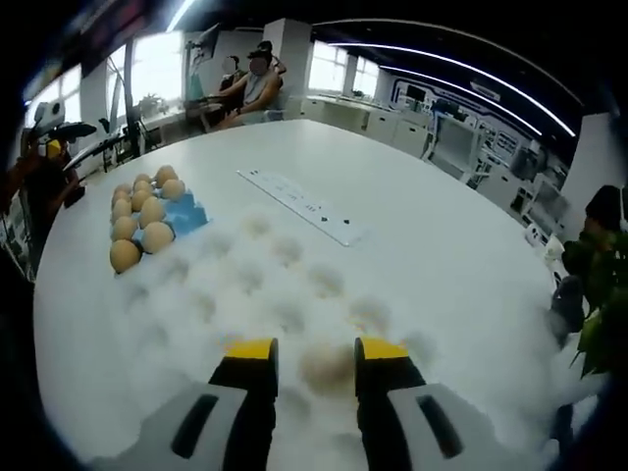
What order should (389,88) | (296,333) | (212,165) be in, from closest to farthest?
1. (296,333)
2. (212,165)
3. (389,88)

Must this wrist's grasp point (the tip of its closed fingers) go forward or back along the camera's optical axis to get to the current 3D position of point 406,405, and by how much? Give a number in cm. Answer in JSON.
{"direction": "back", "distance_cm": 8.1}

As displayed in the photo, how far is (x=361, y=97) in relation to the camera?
4765 millimetres

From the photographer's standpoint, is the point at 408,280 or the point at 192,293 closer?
the point at 192,293

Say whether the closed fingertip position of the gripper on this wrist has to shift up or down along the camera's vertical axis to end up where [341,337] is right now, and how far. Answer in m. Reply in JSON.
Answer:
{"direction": "down", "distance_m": 0.022}

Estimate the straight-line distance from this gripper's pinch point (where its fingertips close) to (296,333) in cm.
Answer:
3.8

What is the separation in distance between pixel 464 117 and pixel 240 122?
643.7 centimetres

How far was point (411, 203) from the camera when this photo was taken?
0.385 meters

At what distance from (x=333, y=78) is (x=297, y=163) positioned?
6.087m

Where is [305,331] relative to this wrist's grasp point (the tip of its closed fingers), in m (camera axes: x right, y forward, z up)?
(-0.020, 0.025, -0.015)

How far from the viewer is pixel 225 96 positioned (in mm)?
1597

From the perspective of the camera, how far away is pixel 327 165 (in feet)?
1.535

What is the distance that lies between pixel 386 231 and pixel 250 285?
0.213m

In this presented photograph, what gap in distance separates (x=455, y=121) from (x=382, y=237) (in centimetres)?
157.4

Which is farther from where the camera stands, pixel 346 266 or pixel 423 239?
pixel 423 239

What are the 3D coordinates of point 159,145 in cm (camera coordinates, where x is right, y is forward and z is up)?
(-234.6, 216.4, 144.3)

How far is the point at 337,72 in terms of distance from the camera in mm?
4458

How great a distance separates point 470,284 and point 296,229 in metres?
0.265

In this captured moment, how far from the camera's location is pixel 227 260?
0.615 ft

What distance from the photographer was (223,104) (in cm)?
165.5

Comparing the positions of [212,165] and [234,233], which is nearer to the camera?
[234,233]

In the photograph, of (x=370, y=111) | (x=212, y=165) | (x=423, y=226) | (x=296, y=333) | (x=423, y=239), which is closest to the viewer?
(x=296, y=333)

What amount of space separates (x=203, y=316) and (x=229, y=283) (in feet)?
0.129

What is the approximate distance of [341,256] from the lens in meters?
0.246

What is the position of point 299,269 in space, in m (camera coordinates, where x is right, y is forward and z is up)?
(-0.016, 0.198, -0.026)

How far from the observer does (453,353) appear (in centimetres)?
15.8

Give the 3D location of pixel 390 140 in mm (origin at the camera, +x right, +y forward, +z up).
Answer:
(885, 2166, 1224)
